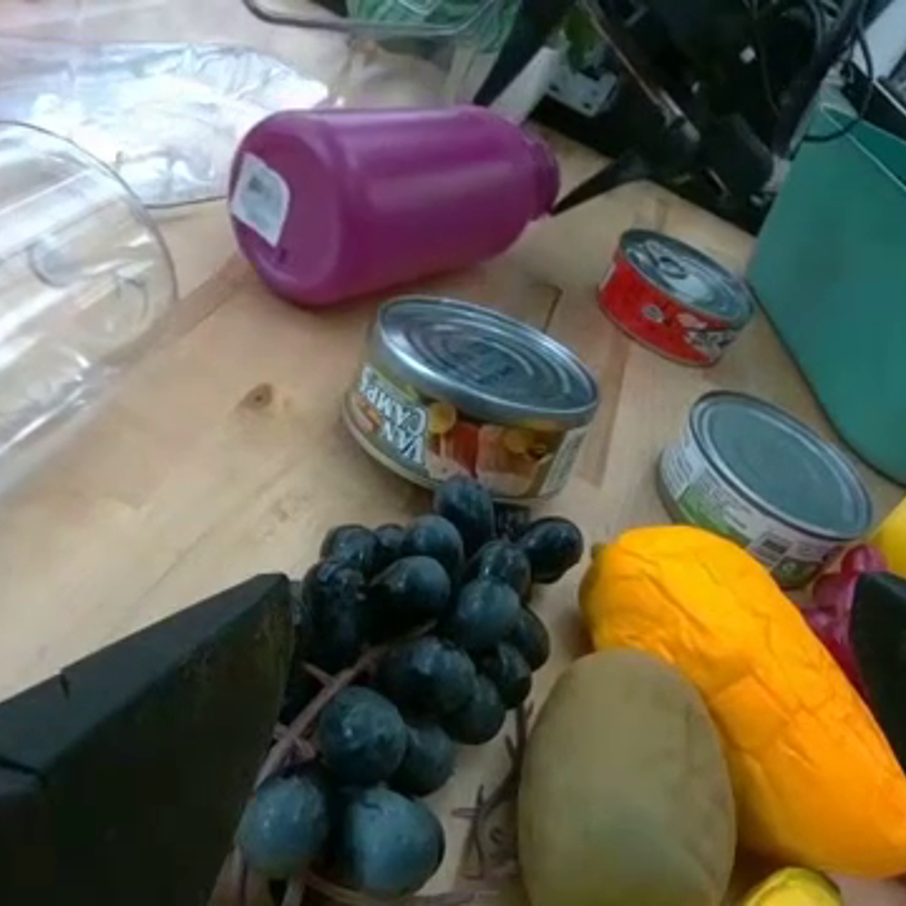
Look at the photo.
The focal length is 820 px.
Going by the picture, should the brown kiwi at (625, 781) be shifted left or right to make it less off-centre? Left.
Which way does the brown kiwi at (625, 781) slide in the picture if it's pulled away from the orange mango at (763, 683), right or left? Left.
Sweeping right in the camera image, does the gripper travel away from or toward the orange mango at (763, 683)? Toward.
